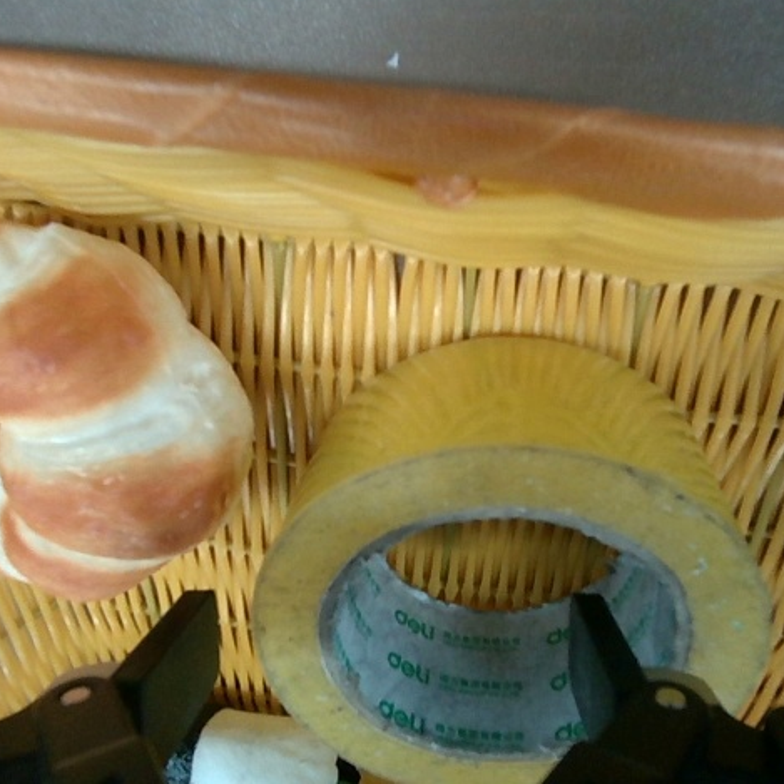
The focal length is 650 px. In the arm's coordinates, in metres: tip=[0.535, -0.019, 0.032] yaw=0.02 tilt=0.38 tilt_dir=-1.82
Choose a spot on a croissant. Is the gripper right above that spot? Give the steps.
Croissant: pixel (86, 408)
Spot straight below the gripper: (410, 546)
Gap right in the image ≈ -0.056 m
Gap up in the image ≈ 0.069 m
Image right, in the arm's axes = (cos(yaw), sin(yaw)) = (cos(0.02), sin(0.02)) = (1.000, 0.020)
Image up, in the arm's axes = (-sin(yaw), cos(yaw)) = (-0.020, 1.000)
Move = gap right × image right + gap up × image up = -0.056 × (1.000, 0.020) + 0.069 × (-0.020, 1.000) = (-0.057, 0.068) m
New position = tip + move = (0.535, -0.019) + (-0.057, 0.068) = (0.478, 0.049) m
Length of the move = √((-0.057)² + 0.068²) = 0.089 m
Lined up (within 0.02 m)? 0.089 ≥ 0.02, so no
